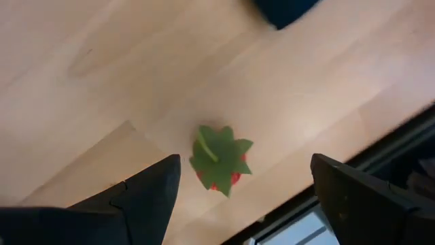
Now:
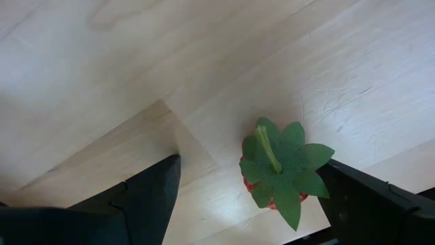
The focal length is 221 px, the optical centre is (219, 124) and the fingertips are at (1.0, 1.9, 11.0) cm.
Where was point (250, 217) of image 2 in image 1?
[211, 206]
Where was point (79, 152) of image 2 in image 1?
[68, 166]
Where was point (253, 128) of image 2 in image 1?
[197, 134]
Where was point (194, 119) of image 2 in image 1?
[154, 132]
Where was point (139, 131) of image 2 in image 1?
[114, 144]
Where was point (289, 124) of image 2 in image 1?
[223, 127]
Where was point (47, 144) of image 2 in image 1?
[41, 162]
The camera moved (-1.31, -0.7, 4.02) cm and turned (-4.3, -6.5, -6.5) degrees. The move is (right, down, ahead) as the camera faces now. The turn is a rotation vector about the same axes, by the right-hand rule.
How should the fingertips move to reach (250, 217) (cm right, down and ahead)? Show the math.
Same point in image 1: (211, 206)
Lens distortion: small
With the camera's turn undone = (211, 206) rotated by (4.3, 6.5, 6.5) degrees = (228, 188)
Disparity in y = 188 - 217 = -29 px
Pixels from centre = 188 - 124 = 64 px
Depth = (focal length * move down - pixels from centre * move ahead) / disparity = (221 * (-0.7) - 64 * 4.02) / (-29) = (-154.7 - 257.28) / (-29) = -411.98 / (-29) = 14.2 cm
Right of the camera = (x - centre x) * depth / focal length = (250 - 219) * 14.2 / 221 = 2.0 cm
Down from the camera = (y - centre y) * depth / focal length = (217 - 124) * 14.2 / 221 = 6.0 cm
From the fingertips = (right, down, depth) - fingertips = (2.0, 6.0, 14.2) - (1.0, 1.9, 11.0) = (1.0, 4.1, 3.2) cm
Would closing now pinch that exact spot? no
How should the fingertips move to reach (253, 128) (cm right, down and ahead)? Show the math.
Same point in image 1: (197, 134)
Lens distortion: small
With the camera's turn undone = (197, 134) rotated by (4.3, 6.5, 6.5) degrees = (222, 116)
Disparity in x = 222 - 253 = -31 px
Pixels from centre = 222 - 219 = 3 px
Depth = (focal length * move right - pixels from centre * move ahead) / disparity = (221 * (-1.31) - 3 * 4.02) / (-31) = (-289.51 - 12.06) / (-31) = -301.57 / (-31) = 9.7 cm
Right of the camera = (x - centre x) * depth / focal length = (253 - 219) * 9.7 / 221 = 1.5 cm
Down from the camera = (y - centre y) * depth / focal length = (128 - 124) * 9.7 / 221 = 0.2 cm
From the fingertips = (right, down, depth) - fingertips = (1.5, 0.2, 9.7) - (1.0, 1.9, 11.0) = (0.5, -1.7, -1.3) cm
Would closing now pinch that exact spot? no
